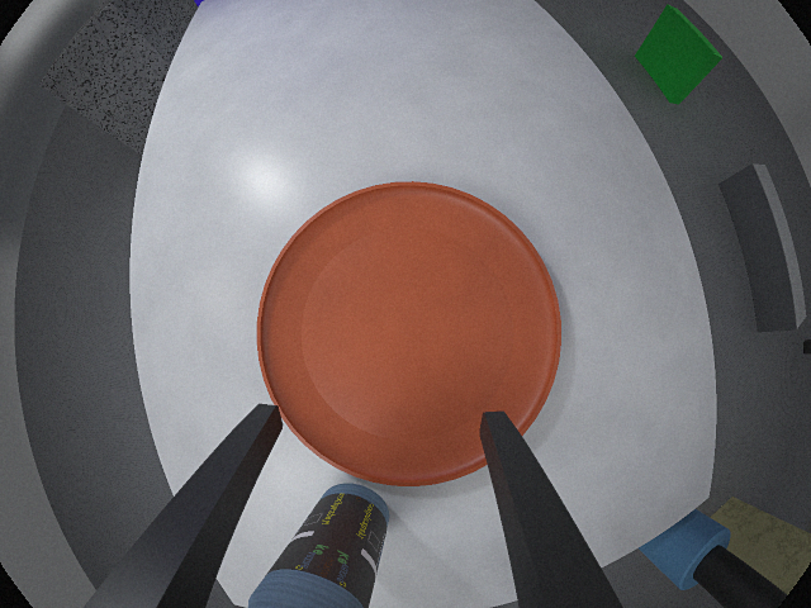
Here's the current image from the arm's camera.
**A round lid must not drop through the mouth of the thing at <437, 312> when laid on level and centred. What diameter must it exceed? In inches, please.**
About 7 inches

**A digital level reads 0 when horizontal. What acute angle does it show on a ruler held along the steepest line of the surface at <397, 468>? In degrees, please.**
About 22°

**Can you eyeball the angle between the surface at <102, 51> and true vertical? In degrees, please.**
About 0°

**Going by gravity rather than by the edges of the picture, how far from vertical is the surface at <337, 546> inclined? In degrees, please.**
About 0°

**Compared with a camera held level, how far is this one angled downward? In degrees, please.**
About 83°

